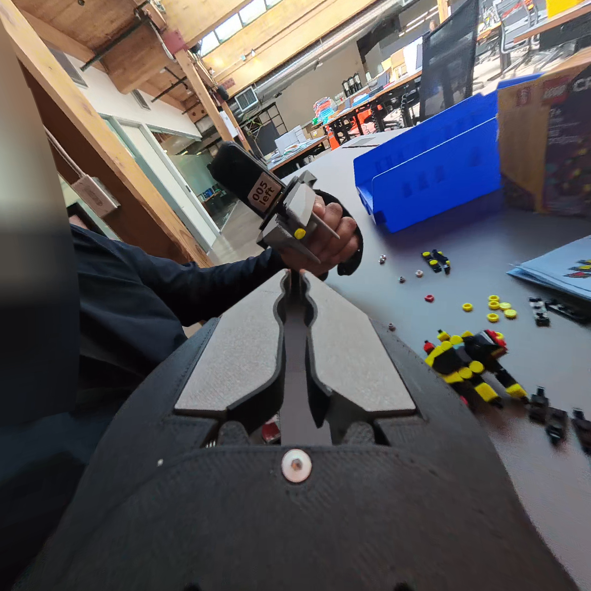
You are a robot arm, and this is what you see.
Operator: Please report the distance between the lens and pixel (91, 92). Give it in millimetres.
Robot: 3361
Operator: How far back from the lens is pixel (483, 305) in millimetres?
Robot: 237
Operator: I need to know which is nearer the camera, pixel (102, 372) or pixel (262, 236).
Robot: pixel (262, 236)
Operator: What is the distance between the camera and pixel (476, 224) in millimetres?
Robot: 336
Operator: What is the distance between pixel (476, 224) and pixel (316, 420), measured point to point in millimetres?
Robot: 330
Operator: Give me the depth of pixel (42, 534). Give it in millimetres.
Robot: 198
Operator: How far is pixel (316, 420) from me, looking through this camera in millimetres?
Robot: 206
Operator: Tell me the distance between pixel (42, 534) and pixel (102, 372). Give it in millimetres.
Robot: 140
